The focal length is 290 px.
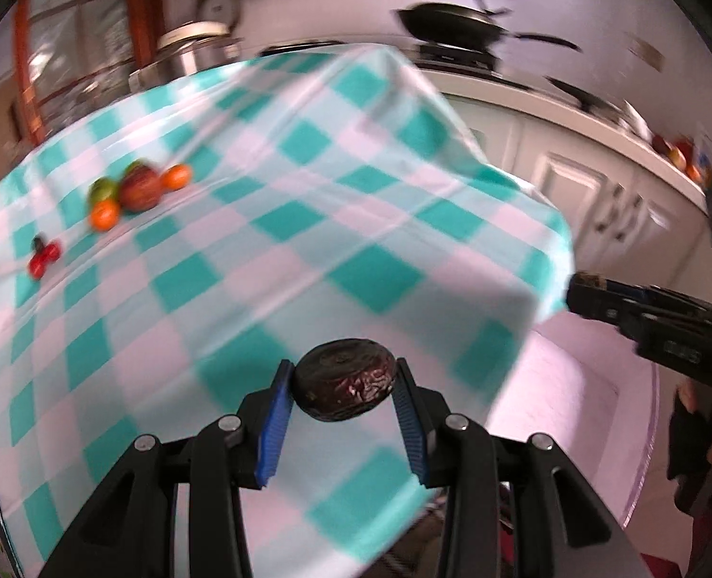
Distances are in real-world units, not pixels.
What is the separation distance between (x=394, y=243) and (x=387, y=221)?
0.032 meters

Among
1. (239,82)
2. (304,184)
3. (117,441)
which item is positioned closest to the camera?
(117,441)

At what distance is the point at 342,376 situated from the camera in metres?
0.100

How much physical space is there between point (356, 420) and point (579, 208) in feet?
2.127

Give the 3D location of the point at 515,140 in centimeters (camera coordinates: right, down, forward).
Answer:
(31.4, -29.1, 46.0)

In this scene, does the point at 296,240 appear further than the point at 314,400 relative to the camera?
Yes

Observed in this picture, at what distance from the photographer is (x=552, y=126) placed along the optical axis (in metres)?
0.398

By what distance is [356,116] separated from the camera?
0.344 m

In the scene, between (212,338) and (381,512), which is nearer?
(381,512)

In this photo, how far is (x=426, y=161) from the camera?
347 mm

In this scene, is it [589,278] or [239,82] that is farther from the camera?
[239,82]

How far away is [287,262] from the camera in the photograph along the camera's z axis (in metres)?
0.230

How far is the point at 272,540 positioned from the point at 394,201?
0.976 feet

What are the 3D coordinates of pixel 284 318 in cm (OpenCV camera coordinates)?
(-4.8, 1.9, 19.2)

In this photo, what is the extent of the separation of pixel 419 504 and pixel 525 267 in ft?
0.678

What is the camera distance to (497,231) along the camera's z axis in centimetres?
26.2

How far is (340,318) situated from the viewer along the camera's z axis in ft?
0.632

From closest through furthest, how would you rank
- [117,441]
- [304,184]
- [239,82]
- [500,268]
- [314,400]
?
[314,400] → [117,441] → [500,268] → [304,184] → [239,82]

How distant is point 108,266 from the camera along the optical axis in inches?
9.33

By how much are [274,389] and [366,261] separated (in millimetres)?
152

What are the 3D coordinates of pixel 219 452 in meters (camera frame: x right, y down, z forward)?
(-0.034, 0.042, 0.060)

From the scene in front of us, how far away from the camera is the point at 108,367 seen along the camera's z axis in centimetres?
15.7

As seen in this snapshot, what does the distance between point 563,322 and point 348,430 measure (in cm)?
44.7
